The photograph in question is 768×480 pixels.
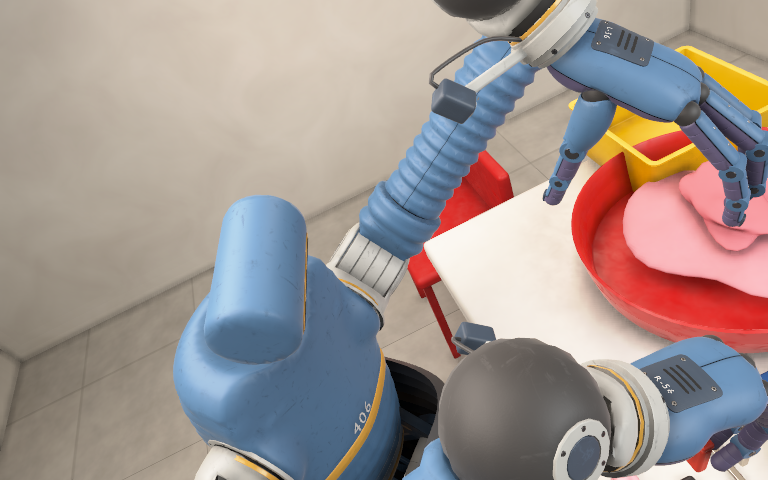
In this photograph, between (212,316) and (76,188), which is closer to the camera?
(212,316)

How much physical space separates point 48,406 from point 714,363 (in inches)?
117.94

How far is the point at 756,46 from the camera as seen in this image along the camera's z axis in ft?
8.766

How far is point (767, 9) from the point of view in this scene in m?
2.518

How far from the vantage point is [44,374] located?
2815mm

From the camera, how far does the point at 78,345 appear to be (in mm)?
2886

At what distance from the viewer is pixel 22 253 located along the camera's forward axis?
2.586 metres

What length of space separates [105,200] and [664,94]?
2.637 metres

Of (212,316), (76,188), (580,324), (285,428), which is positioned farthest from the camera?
(76,188)

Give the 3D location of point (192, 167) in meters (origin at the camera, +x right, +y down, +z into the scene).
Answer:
(-0.891, -0.338, 2.602)

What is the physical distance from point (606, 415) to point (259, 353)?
483 mm

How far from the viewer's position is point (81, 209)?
2.551m

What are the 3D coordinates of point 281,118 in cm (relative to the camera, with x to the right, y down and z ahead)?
(-47.6, -56.5, 259.8)

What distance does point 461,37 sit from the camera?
2.644 m

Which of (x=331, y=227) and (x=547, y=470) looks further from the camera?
(x=331, y=227)

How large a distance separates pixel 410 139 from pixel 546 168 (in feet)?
2.302

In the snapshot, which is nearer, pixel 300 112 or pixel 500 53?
pixel 500 53

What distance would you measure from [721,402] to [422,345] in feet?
6.163

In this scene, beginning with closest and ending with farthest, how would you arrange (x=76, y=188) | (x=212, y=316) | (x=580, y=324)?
(x=212, y=316) < (x=580, y=324) < (x=76, y=188)

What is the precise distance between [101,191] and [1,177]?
37.9 cm

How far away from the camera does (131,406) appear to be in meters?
2.467

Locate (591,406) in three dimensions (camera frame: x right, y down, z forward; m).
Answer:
(0.097, 0.078, 0.262)

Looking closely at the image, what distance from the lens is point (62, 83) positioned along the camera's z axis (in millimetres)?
2218
